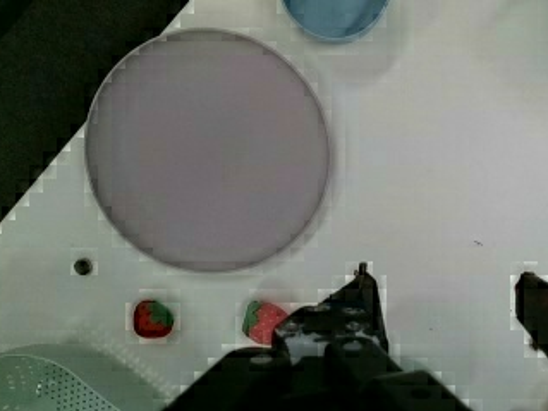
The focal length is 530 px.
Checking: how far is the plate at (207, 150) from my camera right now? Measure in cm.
~51.1 centimeters

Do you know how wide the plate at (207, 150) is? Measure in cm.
~23.0 centimeters

